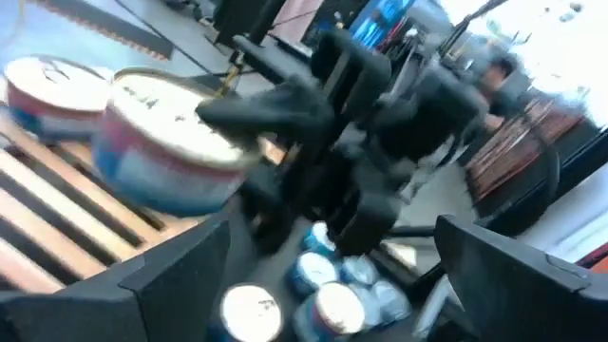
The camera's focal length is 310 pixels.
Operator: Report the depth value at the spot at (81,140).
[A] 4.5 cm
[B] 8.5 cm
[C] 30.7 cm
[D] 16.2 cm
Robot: C
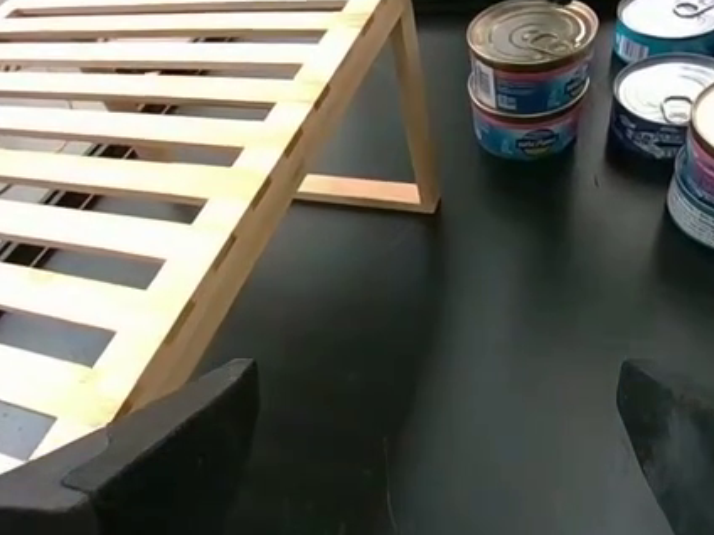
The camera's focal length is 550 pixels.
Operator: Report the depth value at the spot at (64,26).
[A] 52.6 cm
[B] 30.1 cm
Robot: B
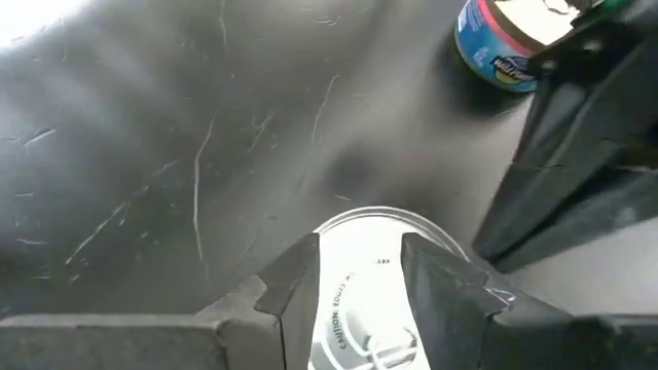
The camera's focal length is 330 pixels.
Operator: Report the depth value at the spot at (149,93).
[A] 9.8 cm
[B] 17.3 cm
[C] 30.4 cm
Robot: B
